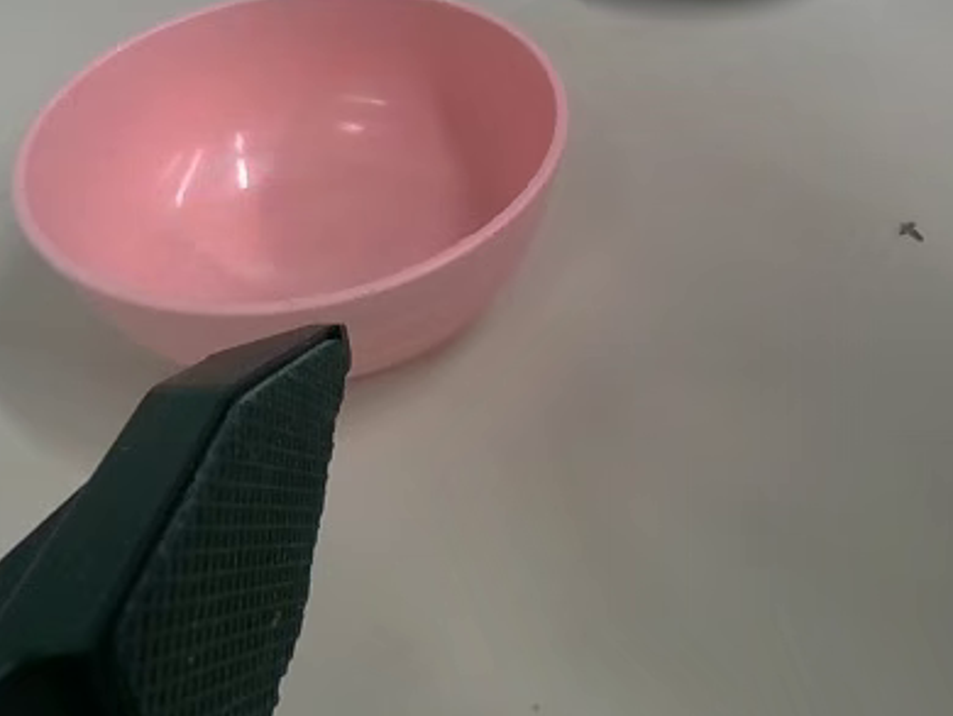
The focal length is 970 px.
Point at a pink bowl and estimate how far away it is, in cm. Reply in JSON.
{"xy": [279, 162], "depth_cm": 30.2}
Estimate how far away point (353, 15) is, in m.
0.293
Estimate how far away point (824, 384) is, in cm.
25.1
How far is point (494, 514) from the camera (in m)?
0.224
